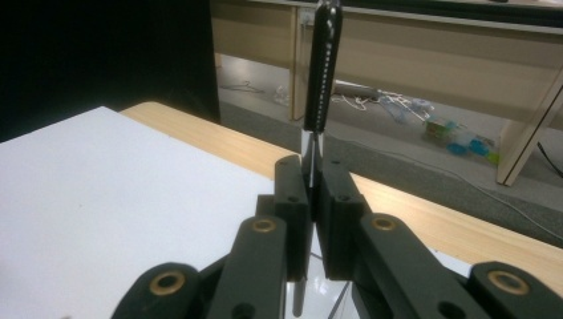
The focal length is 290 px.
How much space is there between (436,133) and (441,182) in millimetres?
453

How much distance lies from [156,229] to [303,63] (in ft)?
4.894

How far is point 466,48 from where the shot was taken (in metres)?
1.192

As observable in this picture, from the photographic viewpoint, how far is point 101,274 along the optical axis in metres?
0.260

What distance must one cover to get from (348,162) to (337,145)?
16.2cm

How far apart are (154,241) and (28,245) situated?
0.123 metres

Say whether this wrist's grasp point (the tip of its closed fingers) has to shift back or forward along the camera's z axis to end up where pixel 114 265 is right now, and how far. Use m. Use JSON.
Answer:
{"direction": "forward", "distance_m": 0.157}

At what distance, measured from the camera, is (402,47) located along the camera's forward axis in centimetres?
132.2

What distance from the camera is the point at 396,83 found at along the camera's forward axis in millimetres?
1430

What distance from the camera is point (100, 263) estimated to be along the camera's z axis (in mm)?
270

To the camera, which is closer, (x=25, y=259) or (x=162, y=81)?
(x=25, y=259)

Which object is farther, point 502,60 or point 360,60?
point 360,60

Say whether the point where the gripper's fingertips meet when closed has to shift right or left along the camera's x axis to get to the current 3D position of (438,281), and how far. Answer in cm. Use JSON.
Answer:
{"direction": "right", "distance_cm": 2.0}

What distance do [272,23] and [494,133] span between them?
148.3 cm

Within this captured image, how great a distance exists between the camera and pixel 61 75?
0.878m

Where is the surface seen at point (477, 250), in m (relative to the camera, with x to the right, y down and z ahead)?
(0.208, 0.095, 0.302)

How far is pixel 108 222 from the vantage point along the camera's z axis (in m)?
0.310

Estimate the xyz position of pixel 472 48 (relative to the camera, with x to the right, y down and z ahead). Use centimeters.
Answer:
(79.2, -46.4, 118.3)

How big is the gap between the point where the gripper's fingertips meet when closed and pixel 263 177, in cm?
26.6

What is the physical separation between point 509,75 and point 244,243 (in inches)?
58.61

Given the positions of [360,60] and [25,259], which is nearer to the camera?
[25,259]

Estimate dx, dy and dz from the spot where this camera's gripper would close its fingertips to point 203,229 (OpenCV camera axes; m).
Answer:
(-0.090, 0.064, 0.193)

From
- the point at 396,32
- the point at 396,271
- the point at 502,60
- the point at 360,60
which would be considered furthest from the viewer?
the point at 360,60

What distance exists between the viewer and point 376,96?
2.154 meters

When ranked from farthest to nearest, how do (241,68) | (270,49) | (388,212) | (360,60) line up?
(241,68), (270,49), (360,60), (388,212)

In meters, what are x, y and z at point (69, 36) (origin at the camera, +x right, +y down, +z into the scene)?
(-0.647, -0.381, 0.877)

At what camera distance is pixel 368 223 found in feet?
0.230
